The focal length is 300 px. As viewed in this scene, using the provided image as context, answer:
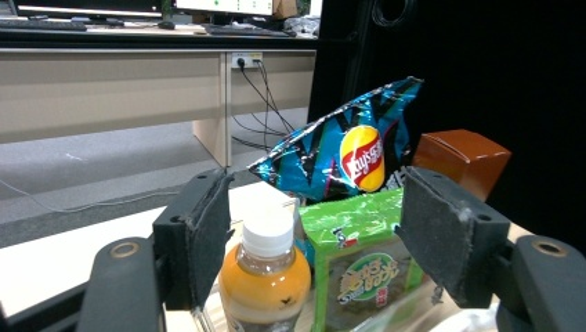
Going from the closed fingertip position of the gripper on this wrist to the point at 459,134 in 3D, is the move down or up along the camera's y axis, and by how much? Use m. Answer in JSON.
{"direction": "up", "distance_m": 0.034}

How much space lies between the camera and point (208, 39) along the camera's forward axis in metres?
1.001

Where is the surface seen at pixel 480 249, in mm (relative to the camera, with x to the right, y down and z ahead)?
(44, 20, 69)

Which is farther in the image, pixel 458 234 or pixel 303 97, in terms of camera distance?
pixel 303 97

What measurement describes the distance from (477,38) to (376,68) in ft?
1.417

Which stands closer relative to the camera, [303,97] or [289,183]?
[289,183]

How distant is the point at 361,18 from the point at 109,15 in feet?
4.147

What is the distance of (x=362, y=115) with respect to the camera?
10.41 inches

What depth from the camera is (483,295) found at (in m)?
0.073

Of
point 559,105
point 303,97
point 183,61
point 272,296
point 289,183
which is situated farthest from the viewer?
point 303,97

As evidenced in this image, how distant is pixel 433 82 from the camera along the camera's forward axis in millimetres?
1170

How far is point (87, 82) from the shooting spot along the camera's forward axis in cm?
130.4

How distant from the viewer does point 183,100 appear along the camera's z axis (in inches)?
62.41

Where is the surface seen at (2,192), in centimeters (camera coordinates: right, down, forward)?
(-141.1, 13.3, 144.6)

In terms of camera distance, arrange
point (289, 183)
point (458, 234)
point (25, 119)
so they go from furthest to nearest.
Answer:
point (25, 119) > point (289, 183) > point (458, 234)

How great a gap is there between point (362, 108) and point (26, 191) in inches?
73.00

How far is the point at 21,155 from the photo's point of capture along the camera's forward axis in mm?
1768

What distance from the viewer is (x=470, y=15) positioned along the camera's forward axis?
1013mm

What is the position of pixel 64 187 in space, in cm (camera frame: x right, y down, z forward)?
(-118.7, 11.4, 154.4)

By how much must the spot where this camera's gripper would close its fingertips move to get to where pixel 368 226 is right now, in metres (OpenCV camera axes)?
(0.048, 0.038, 0.114)

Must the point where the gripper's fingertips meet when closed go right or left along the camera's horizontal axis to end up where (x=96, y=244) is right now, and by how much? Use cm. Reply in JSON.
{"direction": "left", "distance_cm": 25.8}

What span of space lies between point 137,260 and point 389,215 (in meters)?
0.207

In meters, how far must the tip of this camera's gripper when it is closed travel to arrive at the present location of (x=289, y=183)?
0.137

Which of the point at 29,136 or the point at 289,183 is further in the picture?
the point at 29,136

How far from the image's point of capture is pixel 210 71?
157.5cm

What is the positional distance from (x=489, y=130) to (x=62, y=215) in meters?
1.805

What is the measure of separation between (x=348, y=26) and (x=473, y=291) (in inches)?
54.98
